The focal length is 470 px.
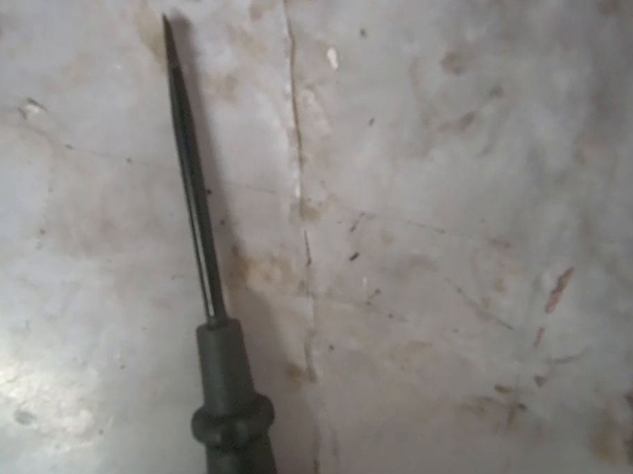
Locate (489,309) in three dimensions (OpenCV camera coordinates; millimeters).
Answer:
(34, 14, 97)

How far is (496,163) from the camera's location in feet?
0.31

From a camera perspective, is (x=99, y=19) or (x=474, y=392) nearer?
(x=99, y=19)

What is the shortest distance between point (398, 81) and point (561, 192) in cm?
3.8

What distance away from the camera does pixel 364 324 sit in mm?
93

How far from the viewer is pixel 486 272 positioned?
0.10 meters

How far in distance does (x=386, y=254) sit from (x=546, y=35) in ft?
0.15

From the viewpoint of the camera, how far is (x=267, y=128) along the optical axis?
8.5cm

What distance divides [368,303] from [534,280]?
0.03 metres

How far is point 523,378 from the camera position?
10.1 centimetres

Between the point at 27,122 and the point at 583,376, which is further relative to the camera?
the point at 583,376

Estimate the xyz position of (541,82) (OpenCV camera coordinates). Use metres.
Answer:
(0.041, -0.026, 0.093)

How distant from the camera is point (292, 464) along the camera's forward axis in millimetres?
94

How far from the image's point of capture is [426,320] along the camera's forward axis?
3.75 inches

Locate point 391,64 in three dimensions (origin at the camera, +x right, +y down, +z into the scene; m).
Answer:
(0.013, -0.029, 0.087)

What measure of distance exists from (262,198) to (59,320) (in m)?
0.04

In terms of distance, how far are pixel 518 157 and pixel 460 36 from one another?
24 millimetres

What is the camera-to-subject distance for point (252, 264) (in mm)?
87

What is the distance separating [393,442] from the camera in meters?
0.10

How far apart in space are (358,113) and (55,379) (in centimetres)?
7.3
